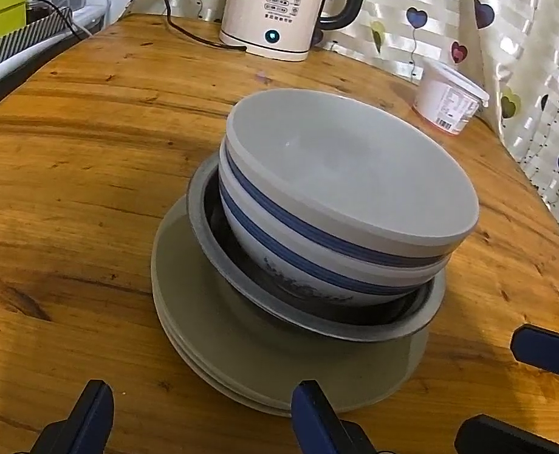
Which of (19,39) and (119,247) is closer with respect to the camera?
(119,247)

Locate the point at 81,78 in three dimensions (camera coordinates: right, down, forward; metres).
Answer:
(-0.207, -0.177, 0.353)

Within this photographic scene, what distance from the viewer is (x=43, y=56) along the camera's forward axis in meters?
0.459

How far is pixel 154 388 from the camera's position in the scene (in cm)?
15.3

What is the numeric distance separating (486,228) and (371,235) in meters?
0.325

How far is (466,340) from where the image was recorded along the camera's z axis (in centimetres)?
24.0

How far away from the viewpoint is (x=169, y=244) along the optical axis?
17.3 centimetres

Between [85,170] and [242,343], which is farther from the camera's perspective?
[85,170]

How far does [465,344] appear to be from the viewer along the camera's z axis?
0.236 metres

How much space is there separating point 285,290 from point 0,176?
8.99 inches

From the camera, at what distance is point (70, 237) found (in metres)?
0.199

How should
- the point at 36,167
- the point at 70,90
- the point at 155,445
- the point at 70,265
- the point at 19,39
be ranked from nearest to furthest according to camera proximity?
the point at 155,445
the point at 70,265
the point at 36,167
the point at 70,90
the point at 19,39

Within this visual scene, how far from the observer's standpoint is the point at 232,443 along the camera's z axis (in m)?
0.146

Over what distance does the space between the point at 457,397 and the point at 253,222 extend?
18.0 centimetres

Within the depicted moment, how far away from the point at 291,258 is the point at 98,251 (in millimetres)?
129

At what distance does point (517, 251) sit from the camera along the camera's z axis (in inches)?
14.29

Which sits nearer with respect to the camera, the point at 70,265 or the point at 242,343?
the point at 242,343

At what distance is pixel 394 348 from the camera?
170 millimetres

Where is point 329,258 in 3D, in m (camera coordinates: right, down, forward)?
(0.016, 0.010, 0.122)

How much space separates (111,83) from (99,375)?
1.053 ft

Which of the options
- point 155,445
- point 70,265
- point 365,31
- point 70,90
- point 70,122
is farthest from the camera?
point 365,31

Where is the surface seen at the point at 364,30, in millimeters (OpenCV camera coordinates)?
(189, -398, 671)

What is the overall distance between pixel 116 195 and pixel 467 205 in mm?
209
